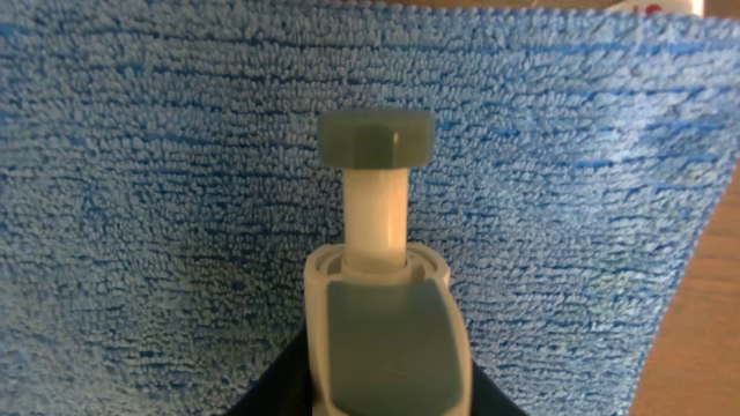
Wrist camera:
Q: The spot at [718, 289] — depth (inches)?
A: It's roughly 3.8 in from the lens.
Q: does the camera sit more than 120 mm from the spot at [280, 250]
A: no
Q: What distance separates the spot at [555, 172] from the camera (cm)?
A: Depth: 8.3 cm.
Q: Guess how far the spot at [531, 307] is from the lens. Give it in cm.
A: Approximately 9.4 cm.
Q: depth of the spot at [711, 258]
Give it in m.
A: Maybe 0.095 m.
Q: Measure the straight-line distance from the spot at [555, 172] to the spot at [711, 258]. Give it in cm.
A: They're about 5.2 cm apart.
